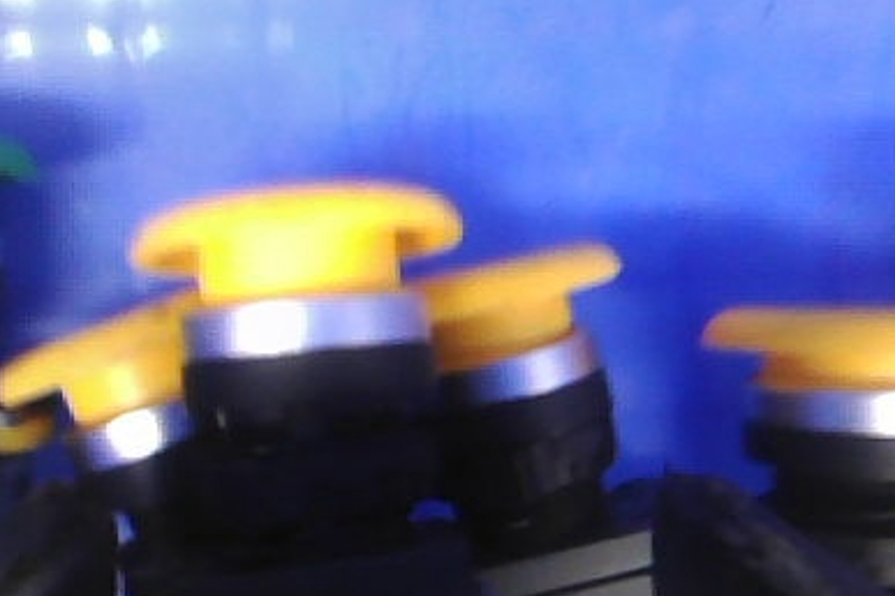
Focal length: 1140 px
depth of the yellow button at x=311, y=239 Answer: Close to 11.8 centimeters.
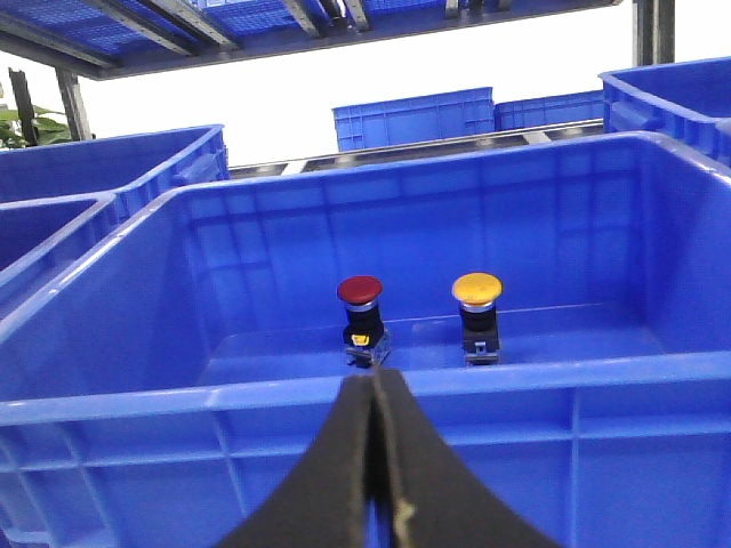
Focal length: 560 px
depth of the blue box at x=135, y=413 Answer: Close to 21.8 centimeters.
